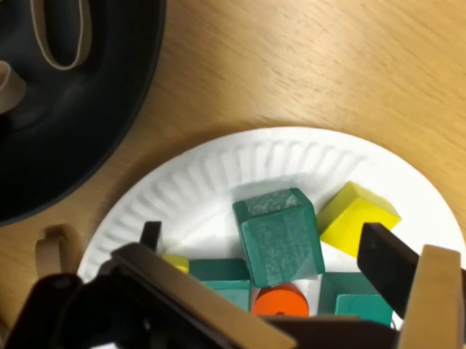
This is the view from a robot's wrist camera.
> Would sliding the yellow block at pixel (x=357, y=207) a little leftward in the image bring it nearer to the green block at pixel (x=274, y=214)? Return JSON.
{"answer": "yes"}
> If you walked around to the far side and faced the camera, would the yellow block at pixel (x=357, y=207) be on your right or left relative to the green block at pixel (x=274, y=214)? Return JSON.
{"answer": "left"}
